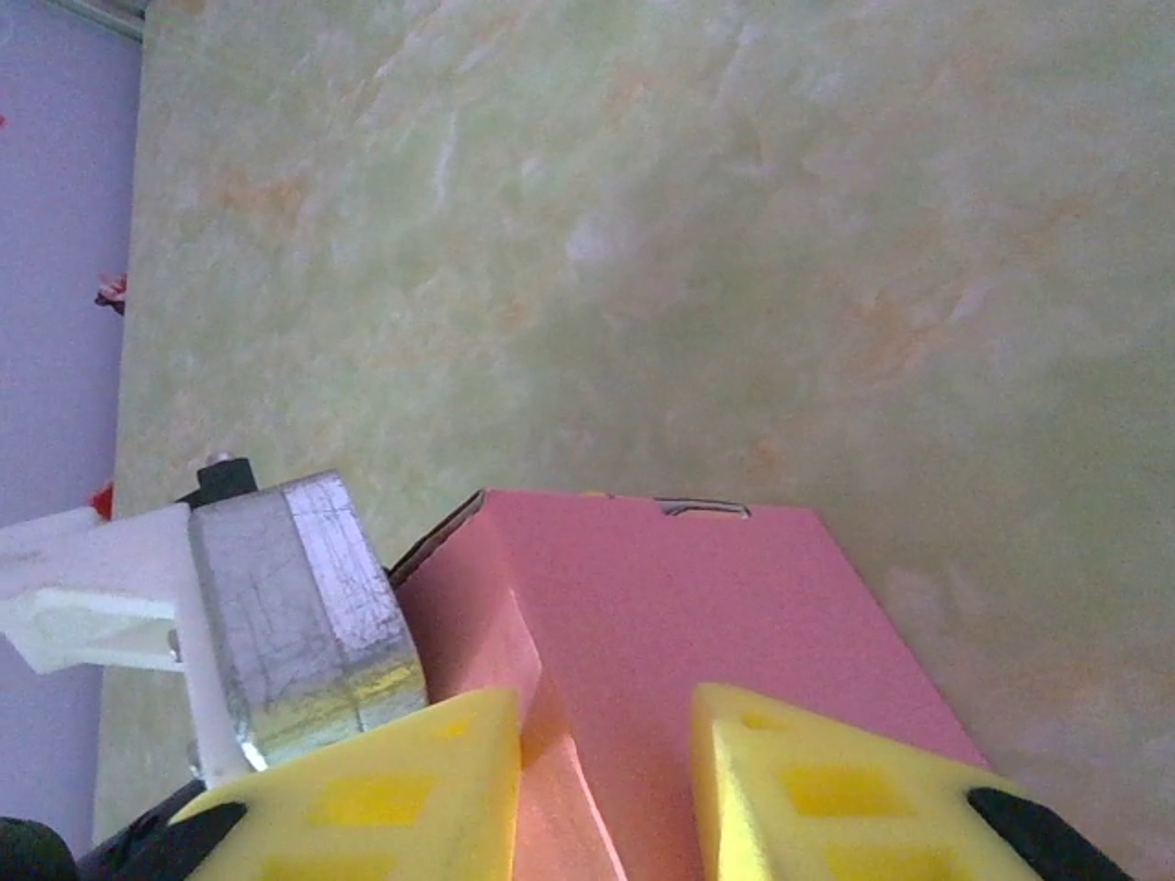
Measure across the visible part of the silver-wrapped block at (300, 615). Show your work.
Actual span ≈ 2.3 cm
Edges: (216, 644), (390, 586)
Span in the image = √((390 − 216)² + (644 − 586)²) = 183 px
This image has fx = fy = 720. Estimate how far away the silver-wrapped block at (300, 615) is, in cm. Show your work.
Depth = focal length × actual span / span in the image = 720 × 2.3 / 183 = 9.0 cm
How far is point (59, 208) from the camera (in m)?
0.561
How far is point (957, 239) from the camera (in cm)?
18.5
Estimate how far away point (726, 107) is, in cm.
23.1
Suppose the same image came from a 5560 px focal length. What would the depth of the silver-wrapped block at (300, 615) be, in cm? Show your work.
Depth = focal length × actual span / span in the image = 5560 × 2.3 / 183 = 69.9 cm
